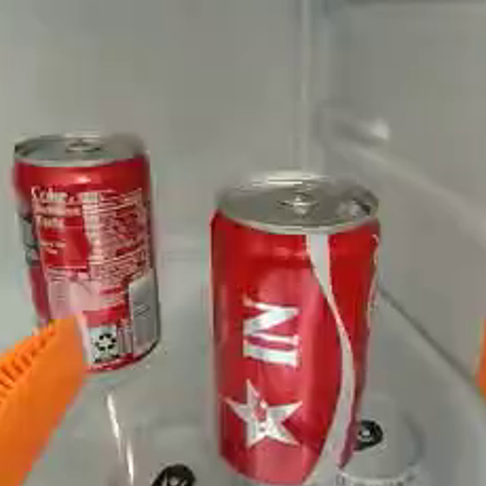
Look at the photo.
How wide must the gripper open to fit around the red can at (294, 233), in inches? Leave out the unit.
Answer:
2.0
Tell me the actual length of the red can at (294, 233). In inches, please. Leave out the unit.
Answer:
4.4
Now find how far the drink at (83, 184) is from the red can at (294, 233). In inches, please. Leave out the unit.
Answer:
4.0
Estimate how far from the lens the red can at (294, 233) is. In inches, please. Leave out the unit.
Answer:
5.9
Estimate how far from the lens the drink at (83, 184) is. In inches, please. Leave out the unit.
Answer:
8.0
